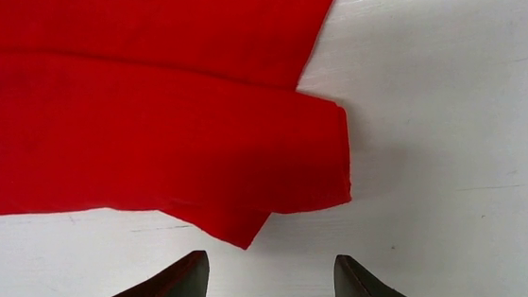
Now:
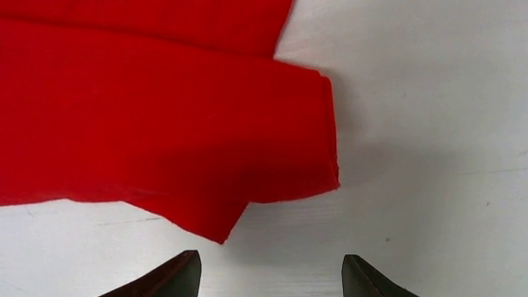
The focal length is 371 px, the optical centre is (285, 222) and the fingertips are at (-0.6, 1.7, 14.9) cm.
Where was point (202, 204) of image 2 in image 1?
[230, 214]
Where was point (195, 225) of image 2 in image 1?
[222, 232]
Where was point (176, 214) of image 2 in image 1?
[205, 222]
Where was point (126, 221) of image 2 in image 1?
[157, 228]
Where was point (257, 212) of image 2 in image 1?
[279, 222]
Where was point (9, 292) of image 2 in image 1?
[44, 293]
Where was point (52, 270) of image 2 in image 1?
[86, 273]
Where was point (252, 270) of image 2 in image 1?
[270, 275]
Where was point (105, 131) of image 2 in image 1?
[147, 148]
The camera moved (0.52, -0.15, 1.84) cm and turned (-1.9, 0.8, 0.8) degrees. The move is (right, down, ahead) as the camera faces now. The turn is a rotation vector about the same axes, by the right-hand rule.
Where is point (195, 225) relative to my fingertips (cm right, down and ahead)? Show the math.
Match in image 1: (222, 232)
Lens distortion: small
With the camera's turn undone = (222, 232) rotated by (1.9, -0.8, -0.8) degrees = (217, 221)
Parallax in x = 217 - 195 = 22 px
Pixels from centre = 217 - 285 = -68 px
Depth = (focal length * move right - pixels from centre * move ahead) / parallax = (371 * 0.52 - (-68) * 1.84) / 22 = (192.92 - (-125.12)) / 22 = 318.04 / 22 = 14.5 cm
Right of the camera = (x - centre x) * depth / focal length = (195 - 285) * 14.5 / 371 = -3.5 cm
Down from the camera = (y - centre y) * depth / focal length = (225 - 222) * 14.5 / 371 = 0.1 cm
From the fingertips = (right, down, depth) - fingertips = (-3.5, 0.1, 14.5) - (-0.6, 1.7, 14.9) = (-2.9, -1.6, -0.4) cm
If I closed now, would that point be between the fingertips? maybe
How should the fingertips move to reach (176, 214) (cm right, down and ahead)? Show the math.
Match in image 1: (205, 222)
Lens distortion: small
With the camera's turn undone = (205, 222) rotated by (1.9, -0.8, -0.8) degrees = (199, 211)
Parallax in x = 199 - 176 = 23 px
Pixels from centre = 199 - 285 = -86 px
Depth = (focal length * move right - pixels from centre * move ahead) / parallax = (371 * 0.52 - (-86) * 1.84) / 23 = (192.92 - (-158.24)) / 23 = 351.16 / 23 = 15.3 cm
Right of the camera = (x - centre x) * depth / focal length = (176 - 285) * 15.3 / 371 = -4.5 cm
Down from the camera = (y - centre y) * depth / focal length = (214 - 222) * 15.3 / 371 = -0.3 cm
From the fingertips = (right, down, depth) - fingertips = (-4.5, -0.3, 15.3) - (-0.6, 1.7, 14.9) = (-3.9, -2.0, 0.4) cm
If I closed now, would that point be between the fingertips? no
